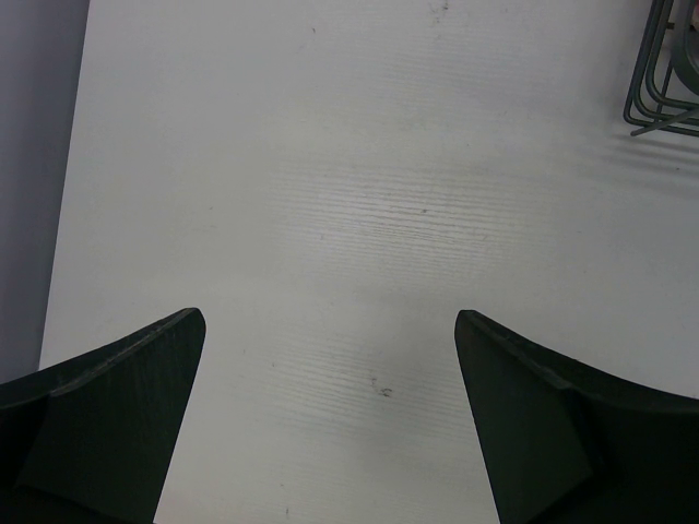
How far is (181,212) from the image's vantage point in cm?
33.1

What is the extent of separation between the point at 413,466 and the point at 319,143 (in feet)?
0.789

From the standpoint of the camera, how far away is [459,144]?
296 millimetres

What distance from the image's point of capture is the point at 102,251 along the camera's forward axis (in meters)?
0.343

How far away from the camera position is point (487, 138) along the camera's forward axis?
0.293m

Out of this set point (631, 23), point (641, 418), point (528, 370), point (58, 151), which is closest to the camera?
point (641, 418)

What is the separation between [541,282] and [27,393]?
282 mm

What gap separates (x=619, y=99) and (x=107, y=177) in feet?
1.251

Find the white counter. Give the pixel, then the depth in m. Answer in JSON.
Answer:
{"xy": [328, 164], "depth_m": 0.312}

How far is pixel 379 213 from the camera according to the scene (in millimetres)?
305

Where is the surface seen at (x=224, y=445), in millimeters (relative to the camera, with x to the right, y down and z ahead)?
(-91, 134, 322)

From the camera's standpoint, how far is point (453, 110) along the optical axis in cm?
29.7

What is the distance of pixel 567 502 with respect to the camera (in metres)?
0.078

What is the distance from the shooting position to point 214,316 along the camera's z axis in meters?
0.325

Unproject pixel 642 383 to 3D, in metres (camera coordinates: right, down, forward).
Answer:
(0.193, 0.074, 0.274)

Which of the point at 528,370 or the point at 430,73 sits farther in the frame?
the point at 430,73
